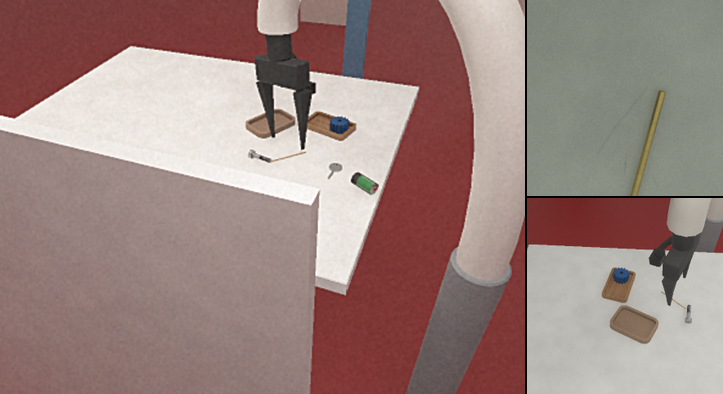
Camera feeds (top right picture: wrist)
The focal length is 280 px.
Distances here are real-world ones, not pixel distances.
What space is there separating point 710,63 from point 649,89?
3.1 centimetres

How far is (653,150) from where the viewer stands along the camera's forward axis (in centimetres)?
13.2

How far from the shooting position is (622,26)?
4.76 inches

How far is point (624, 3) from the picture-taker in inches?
4.69

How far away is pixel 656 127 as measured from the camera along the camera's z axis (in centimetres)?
13.0

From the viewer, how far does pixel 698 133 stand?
0.132 m

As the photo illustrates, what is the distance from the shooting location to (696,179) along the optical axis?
5.38 inches

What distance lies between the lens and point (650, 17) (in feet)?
0.397

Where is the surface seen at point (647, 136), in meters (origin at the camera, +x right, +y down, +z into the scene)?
(0.010, 0.018, 0.128)

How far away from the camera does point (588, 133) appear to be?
128 mm

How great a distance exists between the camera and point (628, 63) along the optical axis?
124 millimetres

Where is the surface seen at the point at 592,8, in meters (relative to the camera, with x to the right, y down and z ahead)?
(-0.013, -0.038, 0.119)

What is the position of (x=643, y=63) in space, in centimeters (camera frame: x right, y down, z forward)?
(0.8, -1.6, 12.4)
